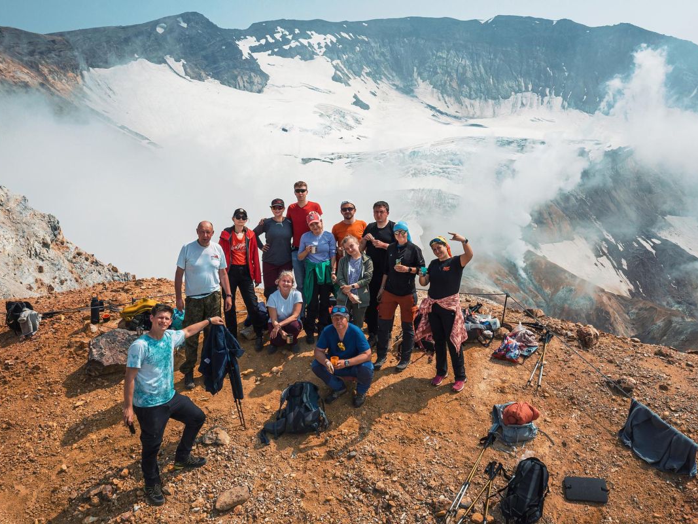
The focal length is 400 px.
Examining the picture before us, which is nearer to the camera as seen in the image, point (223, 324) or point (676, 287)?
point (223, 324)

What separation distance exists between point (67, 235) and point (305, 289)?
238 feet

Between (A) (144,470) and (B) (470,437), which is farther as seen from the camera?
(B) (470,437)

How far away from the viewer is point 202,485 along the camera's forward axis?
4.09 m

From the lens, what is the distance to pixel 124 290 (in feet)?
28.8

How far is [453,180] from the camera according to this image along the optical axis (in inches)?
2763

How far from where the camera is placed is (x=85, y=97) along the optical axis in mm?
76154

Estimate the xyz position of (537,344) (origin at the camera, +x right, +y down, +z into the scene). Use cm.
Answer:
(309, 136, 642)

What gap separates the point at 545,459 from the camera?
14.4ft

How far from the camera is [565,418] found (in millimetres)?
5053

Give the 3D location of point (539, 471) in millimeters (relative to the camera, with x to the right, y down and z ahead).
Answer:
(1853, 2032, 3800)

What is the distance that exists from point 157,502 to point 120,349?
2834 millimetres

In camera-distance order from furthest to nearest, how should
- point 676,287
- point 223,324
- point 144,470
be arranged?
point 676,287 > point 223,324 > point 144,470

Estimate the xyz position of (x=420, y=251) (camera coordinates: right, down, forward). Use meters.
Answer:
(1.03, -0.15, 5.69)

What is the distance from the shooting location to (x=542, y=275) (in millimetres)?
53508

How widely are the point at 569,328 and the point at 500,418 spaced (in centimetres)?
347

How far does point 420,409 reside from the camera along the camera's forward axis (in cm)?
518

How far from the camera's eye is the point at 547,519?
12.3 ft

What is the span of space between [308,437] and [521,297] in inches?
1967

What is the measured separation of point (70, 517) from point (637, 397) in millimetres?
6815

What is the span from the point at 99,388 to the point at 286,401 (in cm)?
274

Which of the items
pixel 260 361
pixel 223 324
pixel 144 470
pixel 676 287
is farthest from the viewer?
pixel 676 287

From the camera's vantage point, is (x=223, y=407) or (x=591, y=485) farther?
(x=223, y=407)
